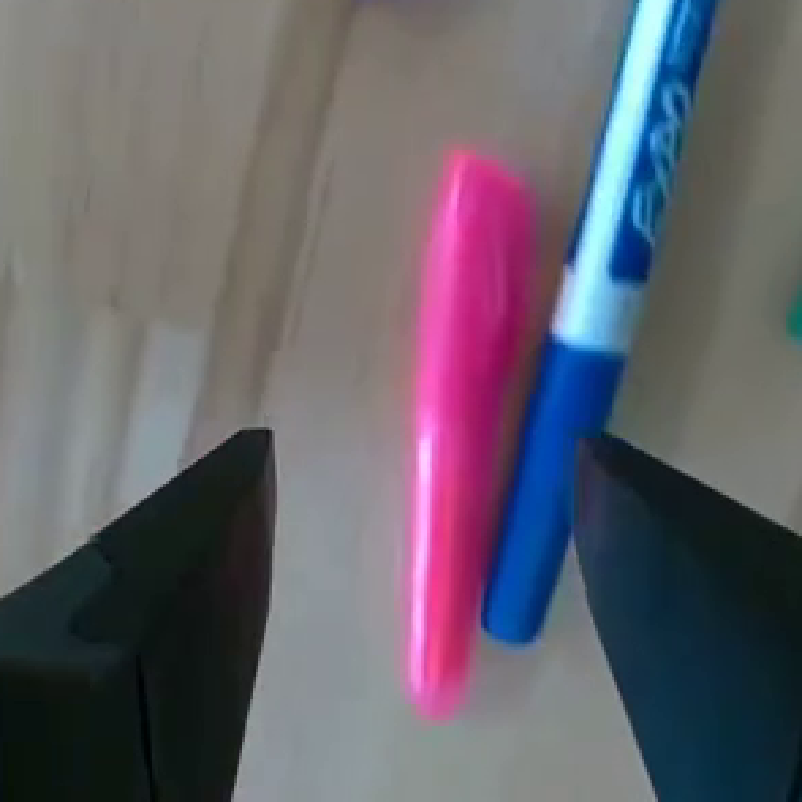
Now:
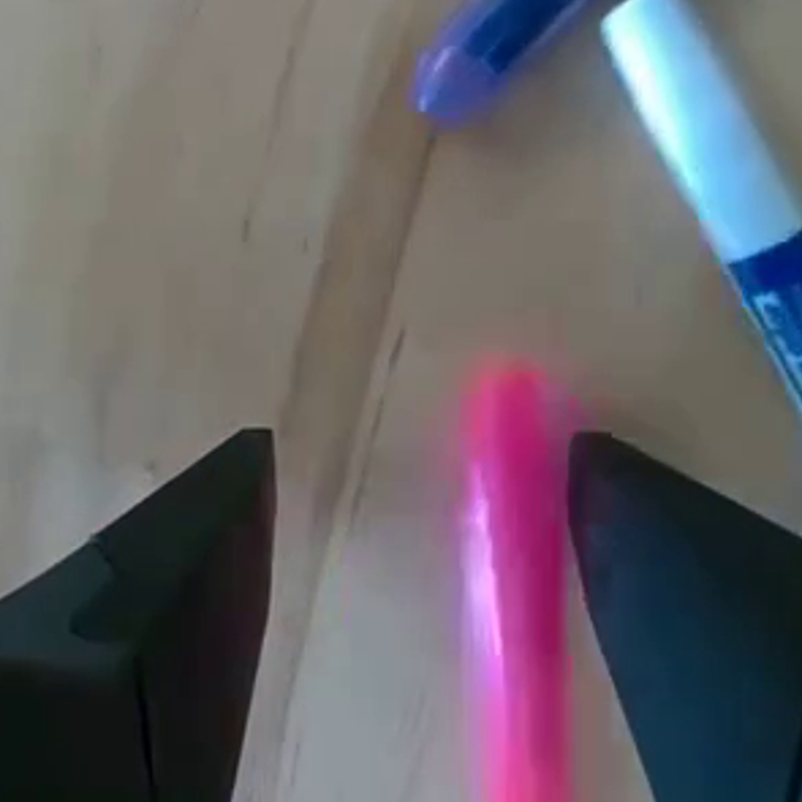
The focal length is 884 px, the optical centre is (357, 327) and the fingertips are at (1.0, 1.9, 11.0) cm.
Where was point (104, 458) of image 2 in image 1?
[72, 298]
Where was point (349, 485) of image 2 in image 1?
[290, 307]
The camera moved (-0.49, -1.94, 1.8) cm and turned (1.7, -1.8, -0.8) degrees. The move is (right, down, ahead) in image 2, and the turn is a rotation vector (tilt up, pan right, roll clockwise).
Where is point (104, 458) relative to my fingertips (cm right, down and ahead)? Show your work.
Same point in image 1: (72, 298)
Lens distortion: small
Without the rotation = (72, 298) rotated by (-1.7, 1.8, 0.8) degrees = (103, 321)
Disparity in y = 321 - 458 = -137 px
Pixels from centre = 321 - 327 = -6 px
Depth = (focal length * move down - pixels from centre * move ahead) / disparity = (884 * (-1.94) - (-6) * 1.8) / (-137) = (-1714.96 - (-10.8)) / (-137) = -1704.16 / (-137) = 12.4 cm
Right of the camera = (x - centre x) * depth / focal length = (104 - 357) * 12.4 / 884 = -3.5 cm
Down from the camera = (y - centre y) * depth / focal length = (458 - 327) * 12.4 / 884 = 1.8 cm
Offset = (right, down, depth) - fingertips = (-3.5, 1.8, 12.4) - (1.0, 1.9, 11.0) = (-4.5, -0.1, 1.4) cm
Between the fingers? maybe
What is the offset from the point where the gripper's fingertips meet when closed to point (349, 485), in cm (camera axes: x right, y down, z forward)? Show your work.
Same point in image 1: (290, 307)
Lens distortion: small
Without the rotation = (290, 307) rotated by (-1.7, 1.8, 0.8) degrees = (318, 333)
Disparity in y = 333 - 485 = -152 px
Pixels from centre = 333 - 327 = 6 px
Depth = (focal length * move down - pixels from centre * move ahead) / disparity = (884 * (-1.94) - 6 * 1.8) / (-152) = (-1714.96 - 10.8) / (-152) = -1725.76 / (-152) = 11.4 cm
Right of the camera = (x - centre x) * depth / focal length = (349 - 357) * 11.4 / 884 = -0.1 cm
Down from the camera = (y - centre y) * depth / focal length = (485 - 327) * 11.4 / 884 = 2.0 cm
Offset = (right, down, depth) - fingertips = (-0.1, 2.0, 11.4) - (1.0, 1.9, 11.0) = (-1.1, 0.1, 0.4) cm
Between the fingers? yes
